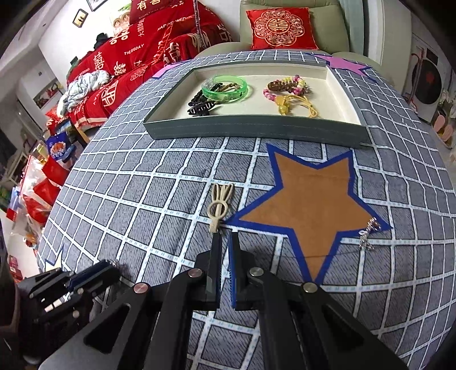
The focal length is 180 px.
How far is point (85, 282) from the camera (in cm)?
10.7
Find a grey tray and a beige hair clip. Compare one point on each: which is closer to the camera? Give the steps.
Grey tray: at (256, 129), depth ≈ 18.9 cm
Beige hair clip: at (218, 205), depth ≈ 16.4 cm
Comparison: 16.4 < 18.9
Closer: beige hair clip
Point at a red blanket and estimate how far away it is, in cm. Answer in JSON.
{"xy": [133, 57], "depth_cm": 121.4}
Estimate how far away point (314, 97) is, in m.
0.22
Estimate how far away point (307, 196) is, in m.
0.15
